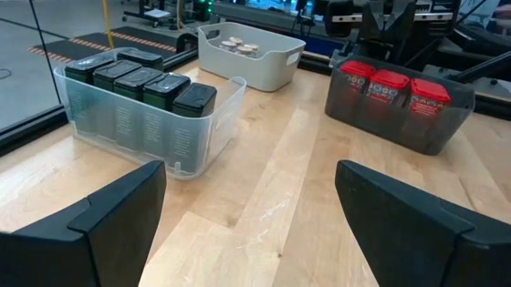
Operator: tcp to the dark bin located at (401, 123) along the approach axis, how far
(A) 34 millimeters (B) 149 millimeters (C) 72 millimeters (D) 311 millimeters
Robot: (D)
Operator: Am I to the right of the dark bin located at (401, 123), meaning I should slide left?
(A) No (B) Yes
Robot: (A)
